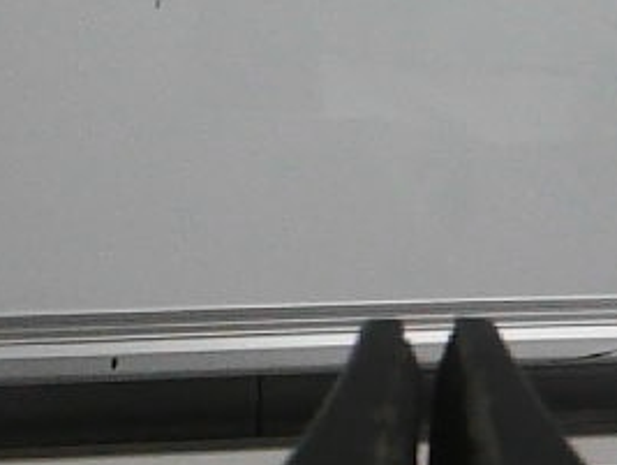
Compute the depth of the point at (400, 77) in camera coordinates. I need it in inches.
About 11.1 in from the camera.
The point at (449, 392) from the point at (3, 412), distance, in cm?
That's roughly 26.1 cm.
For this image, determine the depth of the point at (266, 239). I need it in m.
0.306 m or so.
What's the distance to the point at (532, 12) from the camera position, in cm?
Roughly 27.3 cm.
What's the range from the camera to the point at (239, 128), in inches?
Somewhere near 11.4 in.
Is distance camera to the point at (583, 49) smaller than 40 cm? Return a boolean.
True
